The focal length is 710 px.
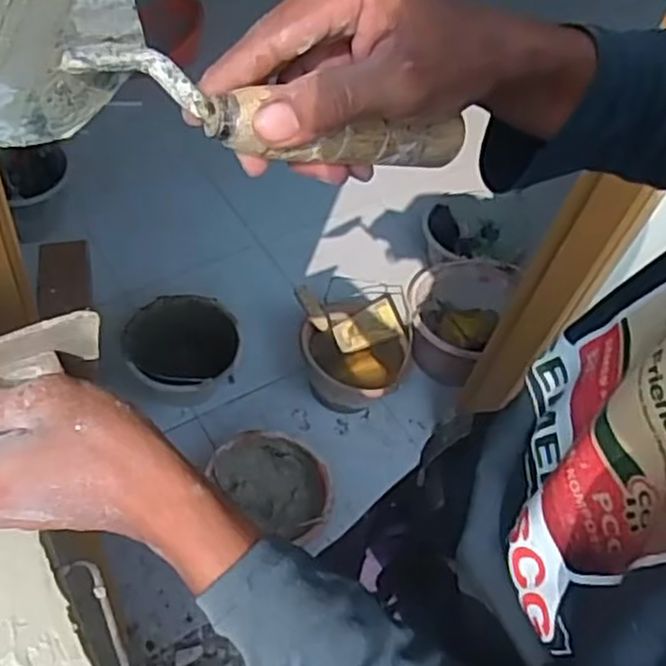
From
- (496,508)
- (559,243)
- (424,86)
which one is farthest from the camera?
(559,243)

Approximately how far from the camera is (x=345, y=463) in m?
1.616

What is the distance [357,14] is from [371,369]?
1.338 metres

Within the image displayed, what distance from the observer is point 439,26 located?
11.96 inches

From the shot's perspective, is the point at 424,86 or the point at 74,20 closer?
the point at 74,20

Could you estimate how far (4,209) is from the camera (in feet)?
1.305

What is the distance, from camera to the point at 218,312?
159.1cm

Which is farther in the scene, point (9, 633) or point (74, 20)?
point (9, 633)

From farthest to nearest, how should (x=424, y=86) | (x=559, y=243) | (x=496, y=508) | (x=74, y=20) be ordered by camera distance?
(x=559, y=243) > (x=496, y=508) > (x=424, y=86) > (x=74, y=20)

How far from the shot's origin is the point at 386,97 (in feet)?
0.955

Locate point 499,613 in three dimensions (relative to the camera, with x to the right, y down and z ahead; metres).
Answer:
(0.088, 0.153, 0.417)

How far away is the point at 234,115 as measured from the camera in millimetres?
290

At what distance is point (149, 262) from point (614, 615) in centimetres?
180.9

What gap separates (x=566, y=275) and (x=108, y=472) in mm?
1013

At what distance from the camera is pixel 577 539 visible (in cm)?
35.9

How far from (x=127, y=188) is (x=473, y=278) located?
930mm

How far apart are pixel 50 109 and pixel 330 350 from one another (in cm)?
135.9

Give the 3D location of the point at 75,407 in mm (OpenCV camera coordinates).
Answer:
(-120, 34, 318)

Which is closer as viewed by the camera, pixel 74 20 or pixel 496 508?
pixel 74 20

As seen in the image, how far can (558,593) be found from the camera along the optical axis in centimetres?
37.0

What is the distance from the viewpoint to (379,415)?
1.674m

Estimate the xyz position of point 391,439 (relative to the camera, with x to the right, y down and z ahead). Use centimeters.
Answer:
(11.9, 23.4, 165.2)

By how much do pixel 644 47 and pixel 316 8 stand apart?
8.52 inches
